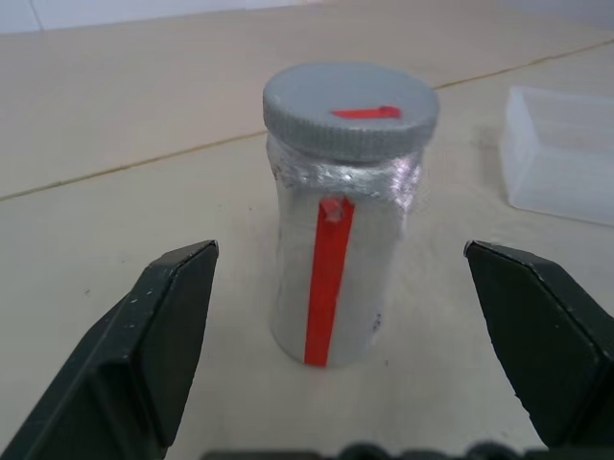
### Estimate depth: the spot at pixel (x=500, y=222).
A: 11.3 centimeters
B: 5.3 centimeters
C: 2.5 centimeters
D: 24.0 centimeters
D

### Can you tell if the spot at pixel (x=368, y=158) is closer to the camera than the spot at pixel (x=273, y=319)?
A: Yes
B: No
A

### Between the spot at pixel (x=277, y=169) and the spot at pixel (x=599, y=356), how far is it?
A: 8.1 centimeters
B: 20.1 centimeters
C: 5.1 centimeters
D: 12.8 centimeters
A

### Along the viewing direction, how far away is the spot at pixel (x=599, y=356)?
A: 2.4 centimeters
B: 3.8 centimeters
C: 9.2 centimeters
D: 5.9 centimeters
D

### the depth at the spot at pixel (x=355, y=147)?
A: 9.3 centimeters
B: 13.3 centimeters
A

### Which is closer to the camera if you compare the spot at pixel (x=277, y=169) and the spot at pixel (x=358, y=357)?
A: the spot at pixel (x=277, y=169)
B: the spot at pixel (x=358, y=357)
A

